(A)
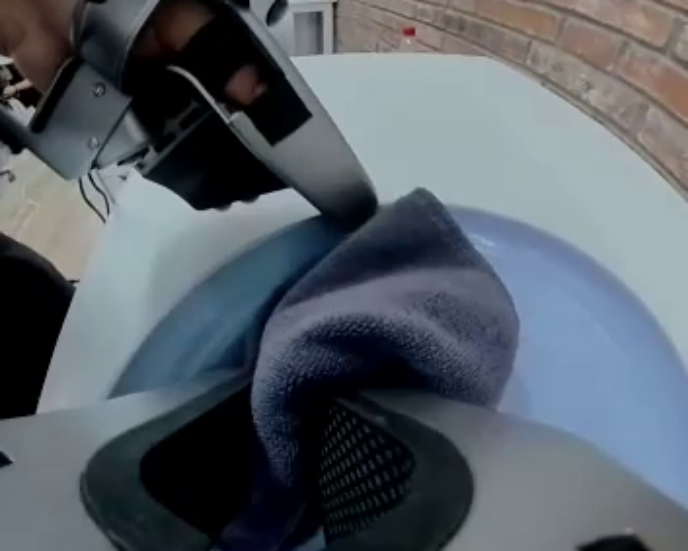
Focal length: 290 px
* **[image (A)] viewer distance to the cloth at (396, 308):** 9.7cm
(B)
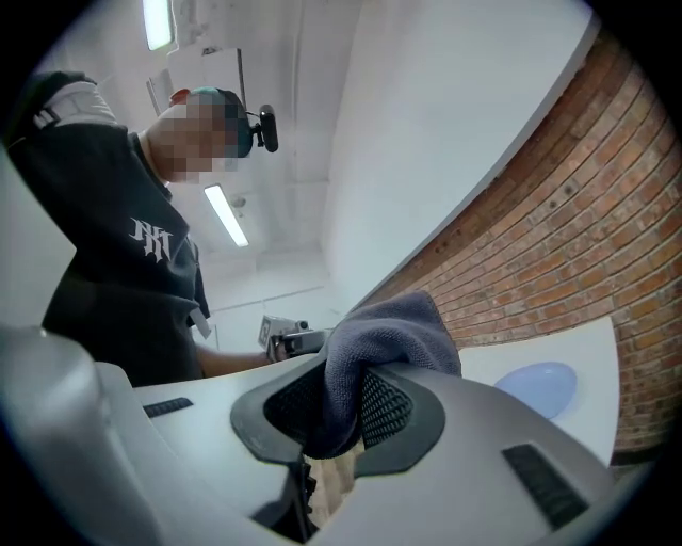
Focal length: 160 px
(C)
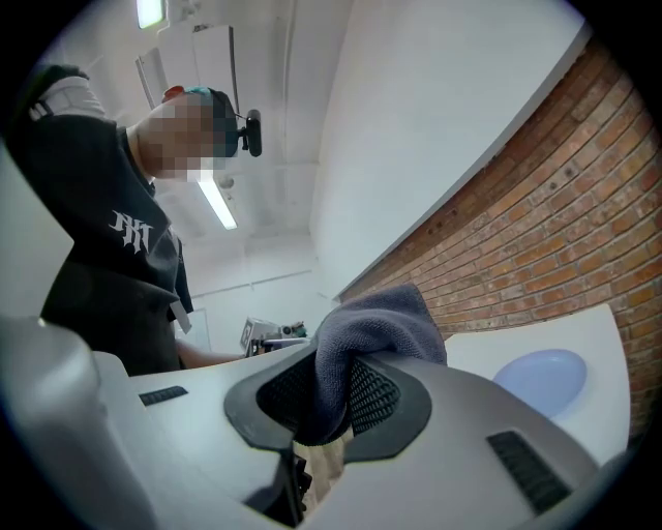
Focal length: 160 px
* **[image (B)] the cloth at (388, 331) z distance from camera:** 8.5cm
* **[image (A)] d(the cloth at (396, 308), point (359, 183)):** 5.4cm
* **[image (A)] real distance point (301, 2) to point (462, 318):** 193.8cm
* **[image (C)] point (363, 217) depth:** 127.2cm
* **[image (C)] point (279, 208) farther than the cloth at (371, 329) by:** 254.6cm
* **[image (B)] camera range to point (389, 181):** 100.4cm
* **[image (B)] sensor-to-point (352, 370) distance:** 8.3cm
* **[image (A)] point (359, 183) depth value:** 11.9cm
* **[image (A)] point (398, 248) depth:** 11.2cm
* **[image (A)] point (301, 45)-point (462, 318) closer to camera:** point (462, 318)
